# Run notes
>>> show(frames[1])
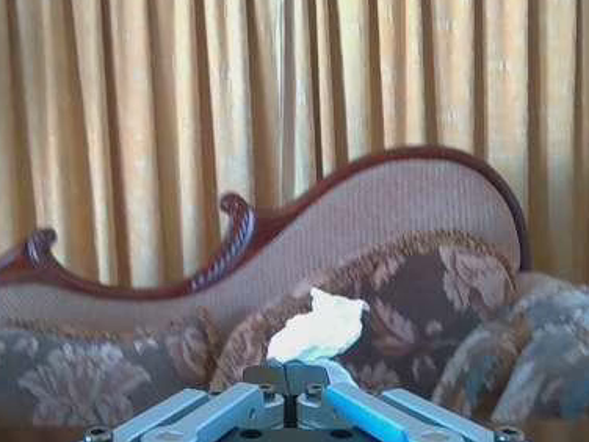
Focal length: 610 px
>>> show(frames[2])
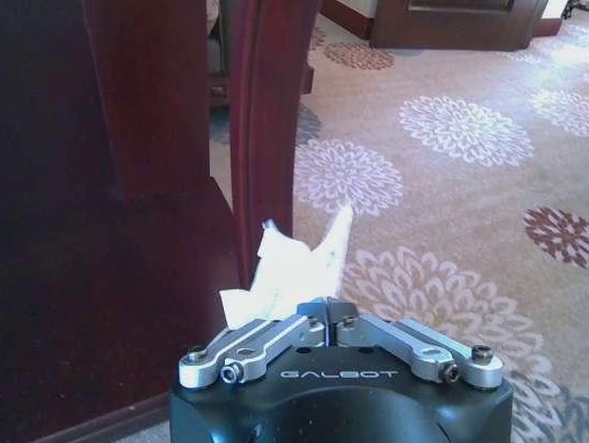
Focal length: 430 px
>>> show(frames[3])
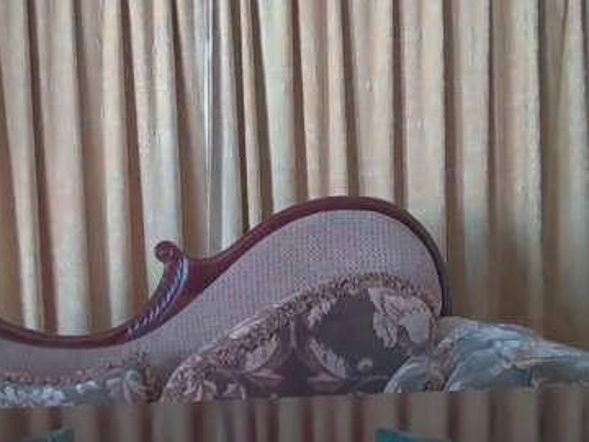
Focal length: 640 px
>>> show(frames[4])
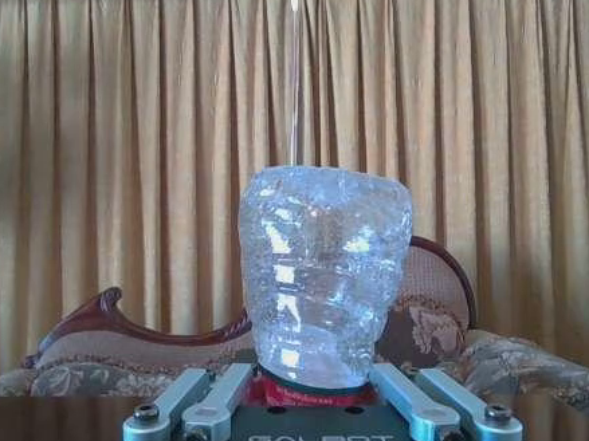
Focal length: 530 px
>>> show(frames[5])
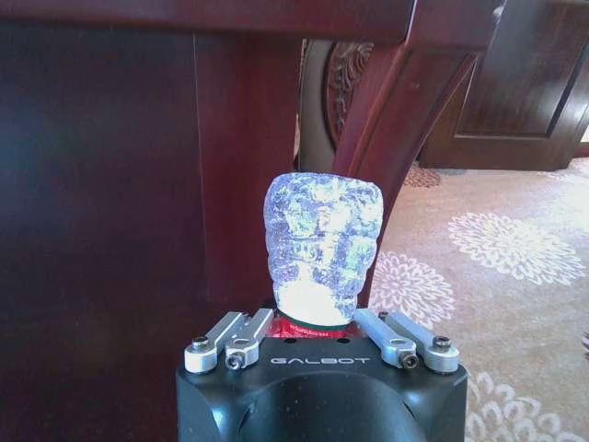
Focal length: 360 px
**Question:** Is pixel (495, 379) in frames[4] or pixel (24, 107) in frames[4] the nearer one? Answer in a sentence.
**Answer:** Pixel (495, 379) in frames[4] is the nearer one.

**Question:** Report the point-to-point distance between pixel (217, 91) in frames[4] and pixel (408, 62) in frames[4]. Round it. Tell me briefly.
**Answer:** Just about 0.9 m.

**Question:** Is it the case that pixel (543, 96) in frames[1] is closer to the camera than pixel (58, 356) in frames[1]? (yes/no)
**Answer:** no

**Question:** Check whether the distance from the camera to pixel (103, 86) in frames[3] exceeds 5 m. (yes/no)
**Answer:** no

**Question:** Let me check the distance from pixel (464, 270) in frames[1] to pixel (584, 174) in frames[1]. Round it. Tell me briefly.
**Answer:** Looks like 1.1 m.

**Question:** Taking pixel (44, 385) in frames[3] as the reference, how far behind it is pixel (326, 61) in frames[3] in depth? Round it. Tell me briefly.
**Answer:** Close to 0.9 m.

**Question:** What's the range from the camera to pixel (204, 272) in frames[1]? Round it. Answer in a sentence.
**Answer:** I'd estimate 1.7 m.

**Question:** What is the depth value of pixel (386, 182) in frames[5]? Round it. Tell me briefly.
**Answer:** About 0.4 m from the camera.

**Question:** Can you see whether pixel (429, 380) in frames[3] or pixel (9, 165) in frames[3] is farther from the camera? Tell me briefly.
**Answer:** Farther: pixel (9, 165) in frames[3]

